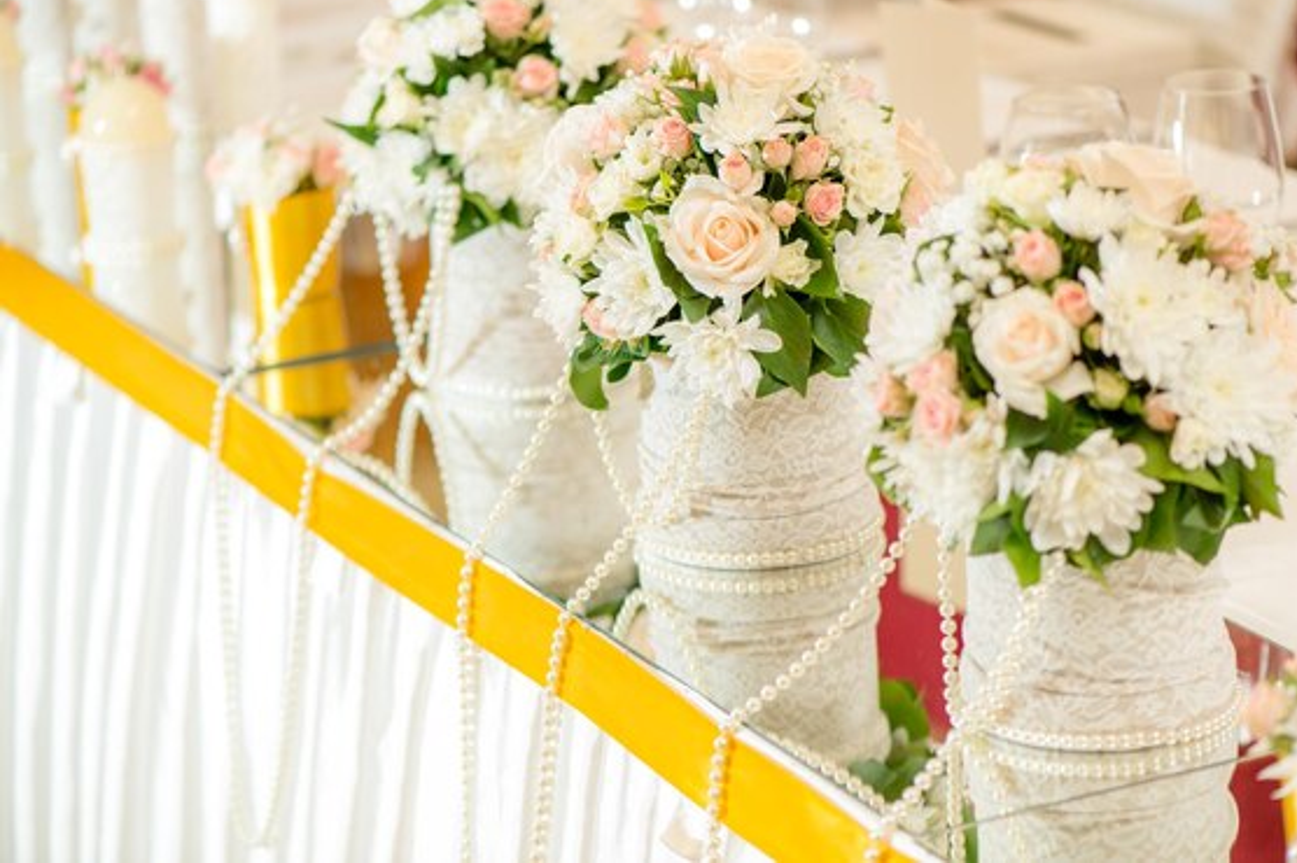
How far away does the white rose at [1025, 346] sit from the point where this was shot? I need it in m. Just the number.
1.549
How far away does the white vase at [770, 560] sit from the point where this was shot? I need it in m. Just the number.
1.853
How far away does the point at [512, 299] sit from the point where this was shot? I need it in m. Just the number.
2.148
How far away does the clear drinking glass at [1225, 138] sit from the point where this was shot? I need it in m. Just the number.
2.176
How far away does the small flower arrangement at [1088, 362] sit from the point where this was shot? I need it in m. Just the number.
1.578
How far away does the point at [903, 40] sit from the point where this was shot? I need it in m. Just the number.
2.552
